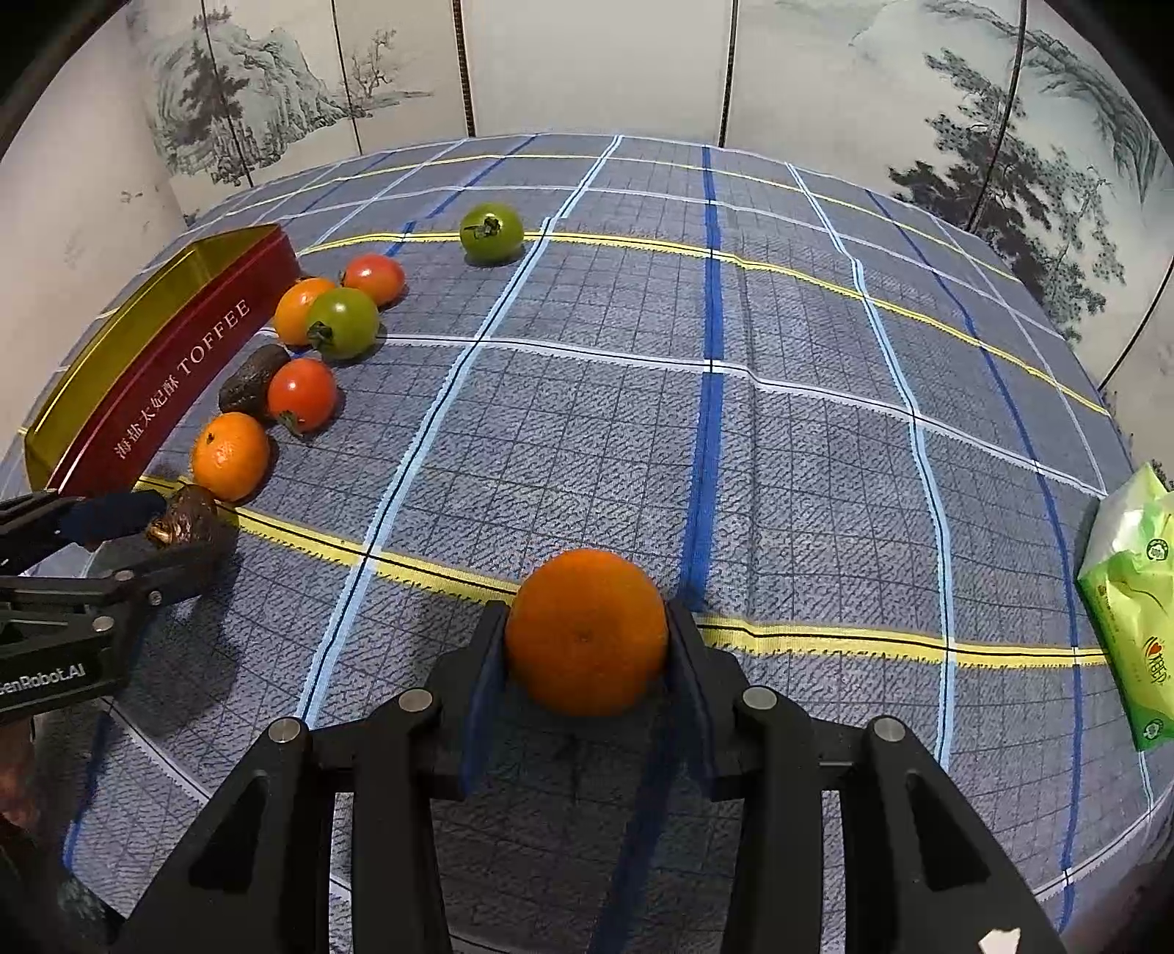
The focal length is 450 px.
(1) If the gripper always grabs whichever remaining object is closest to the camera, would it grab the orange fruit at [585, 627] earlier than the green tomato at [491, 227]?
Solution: Yes
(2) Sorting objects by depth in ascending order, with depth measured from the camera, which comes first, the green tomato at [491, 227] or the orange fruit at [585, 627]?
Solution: The orange fruit
